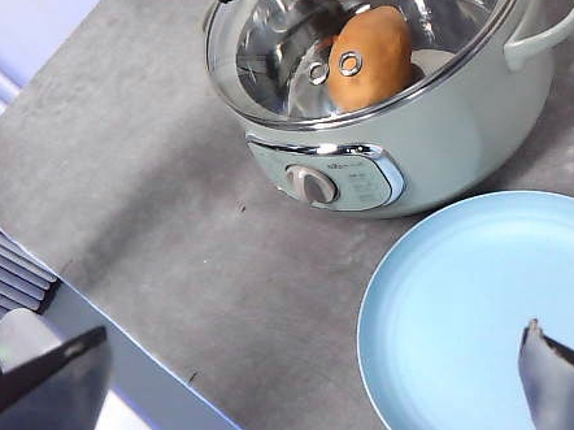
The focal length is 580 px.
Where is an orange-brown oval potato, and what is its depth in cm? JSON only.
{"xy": [368, 55], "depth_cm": 42.7}
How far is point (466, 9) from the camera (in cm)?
48.0
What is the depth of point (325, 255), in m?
0.485
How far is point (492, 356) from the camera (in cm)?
38.8
